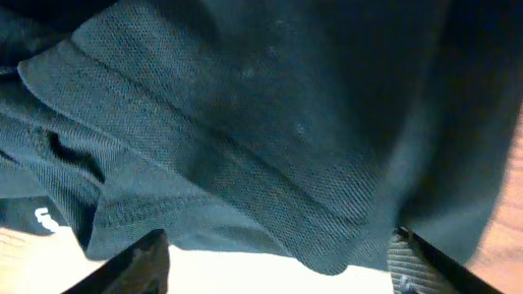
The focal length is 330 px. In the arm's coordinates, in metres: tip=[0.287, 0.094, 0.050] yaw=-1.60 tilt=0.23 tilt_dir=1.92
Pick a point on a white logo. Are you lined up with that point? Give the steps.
White logo: pixel (46, 221)
Where the gripper would land: (277, 250)
Offset right in the picture: about -0.155 m
Offset up in the picture: about -0.069 m (as if seen from straight overhead; perspective puts the point's pixel above the landing spot)
Picture right, in the arm's axes = (cos(yaw), sin(yaw)) = (cos(-1.60), sin(-1.60)) = (-0.029, -1.000)
Picture up, in the arm's axes = (-sin(yaw), cos(yaw)) = (1.000, -0.029)
Move = offset right * picture right + offset up * picture up = -0.155 * (-0.029, -1.000) + (-0.069) * (1.000, -0.029) = (-0.065, 0.157) m
Target = tip + move = (0.287, 0.094) + (-0.065, 0.157) = (0.222, 0.251) m
Distance to move = sqrt((-0.065)^2 + 0.157^2) = 0.170 m
Lined up (within 0.02 m)? 0.170 >= 0.02, so no
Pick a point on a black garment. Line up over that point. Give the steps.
Black garment: pixel (257, 105)
Where the gripper would land: (277, 250)
Offset right in the picture: about -0.010 m
Offset up in the picture: about 0.037 m
Picture right, in the arm's axes = (cos(yaw), sin(yaw)) = (cos(-1.60), sin(-1.60)) = (-0.029, -1.000)
Picture up, in the arm's axes = (-sin(yaw), cos(yaw)) = (1.000, -0.029)
Move = offset right * picture right + offset up * picture up = -0.010 * (-0.029, -1.000) + 0.037 * (1.000, -0.029) = (0.037, 0.009) m
Target = tip + move = (0.287, 0.094) + (0.037, 0.009) = (0.324, 0.103) m
Distance to move = sqrt(0.037^2 + 0.009^2) = 0.038 m
Lined up before moving (within 0.02 m)? 0.038 >= 0.02, so no
